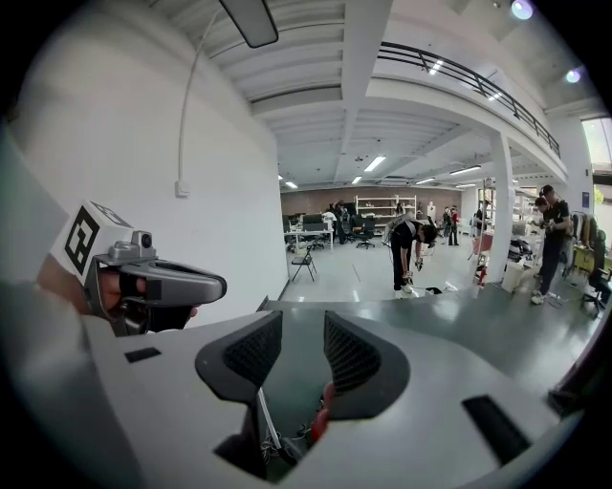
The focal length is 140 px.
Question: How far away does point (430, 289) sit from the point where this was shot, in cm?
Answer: 169.7

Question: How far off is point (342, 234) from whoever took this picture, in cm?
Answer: 541.8

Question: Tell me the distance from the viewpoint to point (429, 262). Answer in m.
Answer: 3.191

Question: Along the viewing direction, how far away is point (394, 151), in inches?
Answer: 115.4

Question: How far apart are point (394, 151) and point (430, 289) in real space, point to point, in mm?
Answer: 3253

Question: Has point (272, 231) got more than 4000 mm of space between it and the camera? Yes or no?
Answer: no

